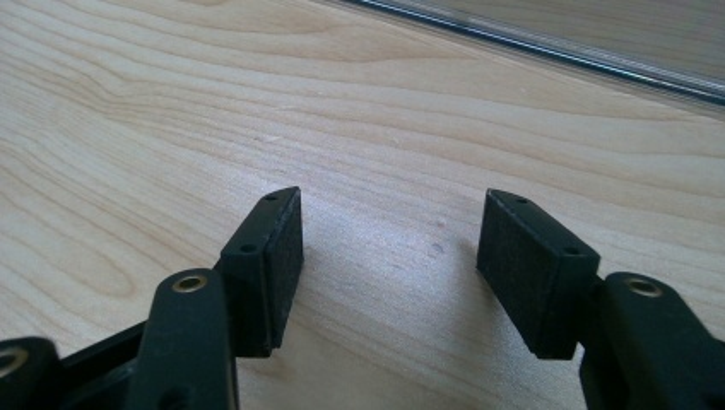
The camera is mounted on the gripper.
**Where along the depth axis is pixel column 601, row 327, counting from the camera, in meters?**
Roughly 0.063 m

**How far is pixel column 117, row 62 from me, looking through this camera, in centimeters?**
Roughly 14.9 cm

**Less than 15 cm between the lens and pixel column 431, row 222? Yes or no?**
Yes

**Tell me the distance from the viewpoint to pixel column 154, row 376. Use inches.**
Roughly 1.8 in

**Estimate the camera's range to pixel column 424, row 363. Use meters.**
Roughly 0.094 m

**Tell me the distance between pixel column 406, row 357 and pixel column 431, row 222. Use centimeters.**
Roughly 4.0 cm

